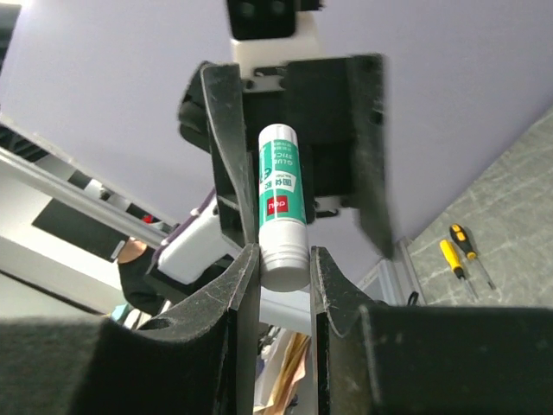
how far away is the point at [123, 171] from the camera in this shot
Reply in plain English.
Estimated at 0.86 m.

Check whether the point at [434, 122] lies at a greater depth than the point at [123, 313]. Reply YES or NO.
NO

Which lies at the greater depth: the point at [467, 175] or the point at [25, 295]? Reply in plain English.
It's the point at [25, 295].

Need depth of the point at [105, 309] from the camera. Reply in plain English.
It's about 3.50 m away.

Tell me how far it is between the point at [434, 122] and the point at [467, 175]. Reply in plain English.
Best guess: 0.14 m.

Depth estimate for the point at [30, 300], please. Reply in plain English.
Roughly 3.32 m from the viewpoint.

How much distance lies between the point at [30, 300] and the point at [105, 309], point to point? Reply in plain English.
approx 0.59 m

